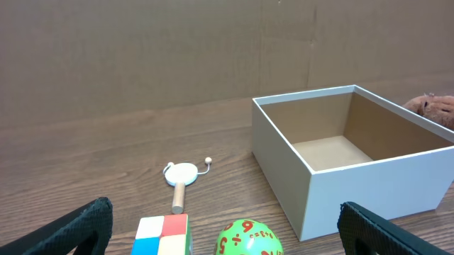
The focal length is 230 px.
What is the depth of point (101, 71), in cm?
52.2
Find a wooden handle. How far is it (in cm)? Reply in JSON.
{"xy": [179, 194], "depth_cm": 31.5}
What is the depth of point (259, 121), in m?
0.348
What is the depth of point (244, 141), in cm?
45.0
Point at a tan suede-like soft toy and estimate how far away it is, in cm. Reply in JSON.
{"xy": [434, 107], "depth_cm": 32.9}
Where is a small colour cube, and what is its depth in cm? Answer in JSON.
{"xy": [163, 236], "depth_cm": 22.3}
